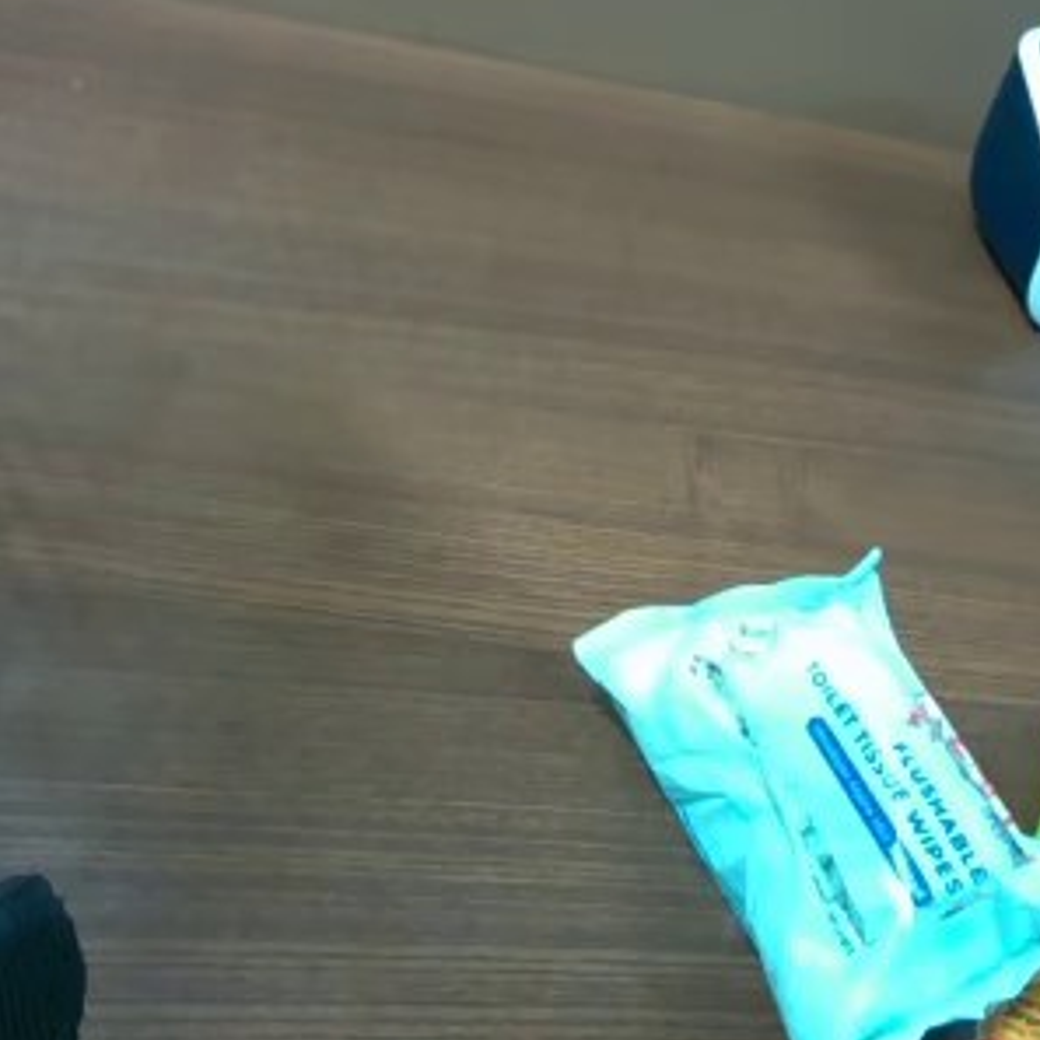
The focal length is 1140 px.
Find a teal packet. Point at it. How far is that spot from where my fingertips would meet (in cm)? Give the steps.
Where the fingertips would meet: pixel (658, 937), depth: about 9.5 cm
Teal packet: pixel (912, 905), depth: about 22.0 cm
Ahead = object depth - fingertip depth = 22.0 - 9.5 = 12.5 cm
Right of the fingertips: about 4.8 cm
Down from the fingertips: about 3.8 cm
Straight-line distance = sqrt(ahead^2 + right^2 + down^2) = sqrt(12.5^2 + 4.8^2 + 3.8^2) = 13.9 cm
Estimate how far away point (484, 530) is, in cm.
33.0
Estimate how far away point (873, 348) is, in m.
0.447
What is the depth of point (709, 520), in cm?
35.4
